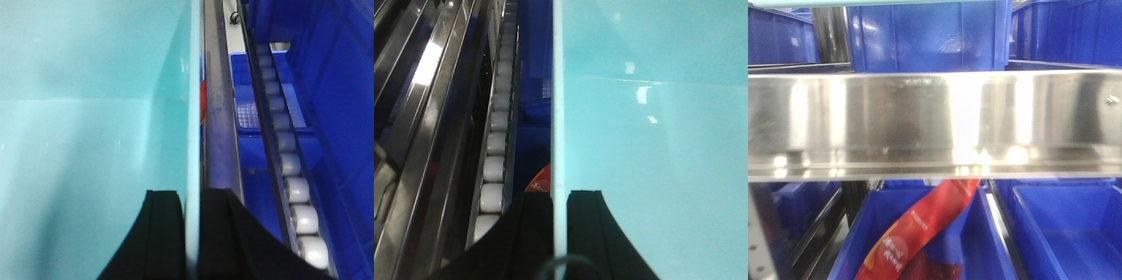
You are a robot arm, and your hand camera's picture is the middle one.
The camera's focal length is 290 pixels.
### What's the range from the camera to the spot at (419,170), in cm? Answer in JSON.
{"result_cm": 32.7}

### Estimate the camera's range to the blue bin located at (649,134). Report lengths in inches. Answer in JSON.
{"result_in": 8.9}

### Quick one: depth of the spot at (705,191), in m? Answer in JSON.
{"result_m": 0.214}

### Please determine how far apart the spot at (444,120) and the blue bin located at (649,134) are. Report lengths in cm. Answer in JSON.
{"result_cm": 26.5}

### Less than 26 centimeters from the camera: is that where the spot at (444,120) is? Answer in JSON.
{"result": false}

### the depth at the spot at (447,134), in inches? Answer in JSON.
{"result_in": 14.6}

